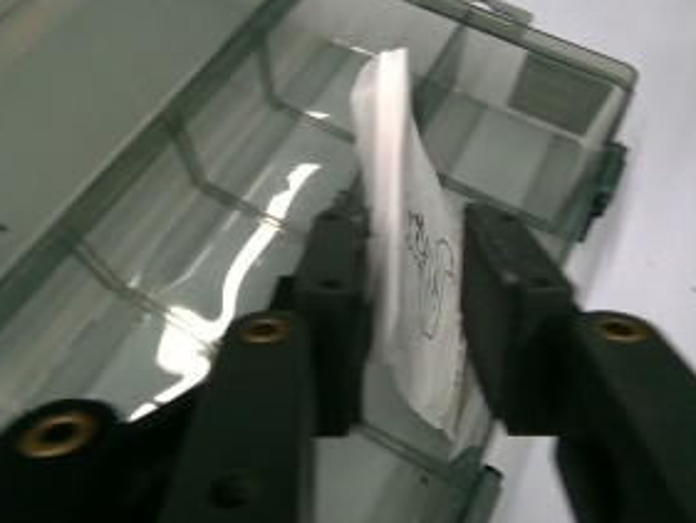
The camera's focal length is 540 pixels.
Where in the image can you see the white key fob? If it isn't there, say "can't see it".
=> can't see it
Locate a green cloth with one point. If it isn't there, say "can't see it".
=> can't see it
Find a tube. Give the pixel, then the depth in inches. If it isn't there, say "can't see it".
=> can't see it
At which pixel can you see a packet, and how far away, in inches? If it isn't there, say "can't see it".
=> (400, 140), 4 in
